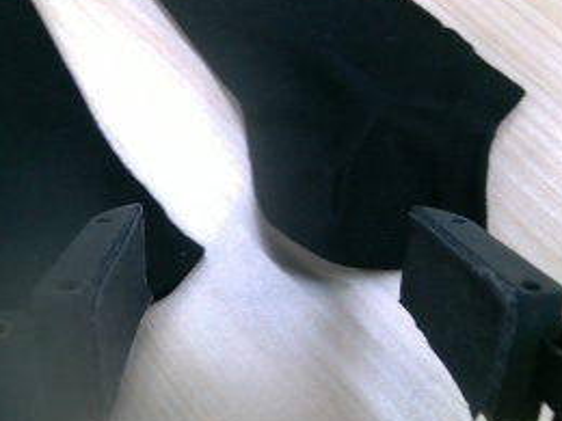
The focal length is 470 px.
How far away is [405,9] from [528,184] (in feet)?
0.252

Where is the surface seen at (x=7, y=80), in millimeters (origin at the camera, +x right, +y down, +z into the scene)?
(-94, -45, 152)

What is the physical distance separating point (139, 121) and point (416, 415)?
0.120 meters

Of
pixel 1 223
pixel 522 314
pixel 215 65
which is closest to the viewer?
pixel 522 314

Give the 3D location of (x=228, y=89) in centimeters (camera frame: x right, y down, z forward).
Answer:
(-1.8, -4.1, 15.9)

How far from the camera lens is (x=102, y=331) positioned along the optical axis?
0.224 feet

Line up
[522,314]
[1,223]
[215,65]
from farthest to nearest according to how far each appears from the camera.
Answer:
1. [215,65]
2. [1,223]
3. [522,314]

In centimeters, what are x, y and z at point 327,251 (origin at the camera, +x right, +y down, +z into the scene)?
(1.3, 1.2, 14.2)

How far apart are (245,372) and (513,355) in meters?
0.074

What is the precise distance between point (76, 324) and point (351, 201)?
10.0 cm

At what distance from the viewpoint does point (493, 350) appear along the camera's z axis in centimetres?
7.3

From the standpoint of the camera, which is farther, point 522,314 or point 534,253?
point 534,253

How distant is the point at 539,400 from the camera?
0.240 ft

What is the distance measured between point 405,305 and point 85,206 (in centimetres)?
9.6

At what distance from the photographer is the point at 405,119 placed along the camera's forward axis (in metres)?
0.161

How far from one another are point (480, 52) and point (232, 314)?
0.128m

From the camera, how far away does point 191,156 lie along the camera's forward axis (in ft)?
0.488

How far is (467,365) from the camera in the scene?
80mm

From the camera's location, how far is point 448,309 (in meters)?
0.086

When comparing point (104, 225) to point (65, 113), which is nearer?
point (104, 225)

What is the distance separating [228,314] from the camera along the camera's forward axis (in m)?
0.132

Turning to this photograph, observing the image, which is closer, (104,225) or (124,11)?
(104,225)

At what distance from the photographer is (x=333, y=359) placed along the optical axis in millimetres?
131
